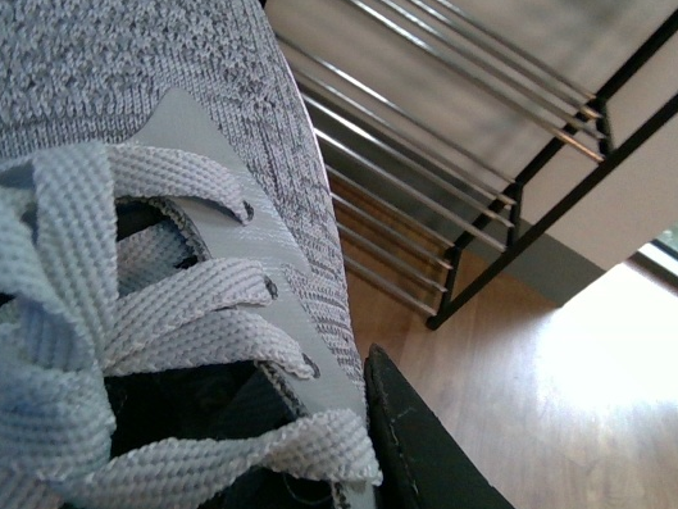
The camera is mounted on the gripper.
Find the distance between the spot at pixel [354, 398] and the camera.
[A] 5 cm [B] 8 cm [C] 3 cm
B
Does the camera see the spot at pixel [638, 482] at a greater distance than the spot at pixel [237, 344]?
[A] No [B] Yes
B
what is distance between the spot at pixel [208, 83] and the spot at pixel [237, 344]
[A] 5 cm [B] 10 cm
A
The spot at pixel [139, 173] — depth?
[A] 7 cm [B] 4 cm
A
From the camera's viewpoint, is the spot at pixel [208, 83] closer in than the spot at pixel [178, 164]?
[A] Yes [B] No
B
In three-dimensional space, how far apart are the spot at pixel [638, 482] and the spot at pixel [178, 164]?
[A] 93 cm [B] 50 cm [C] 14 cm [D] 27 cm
A
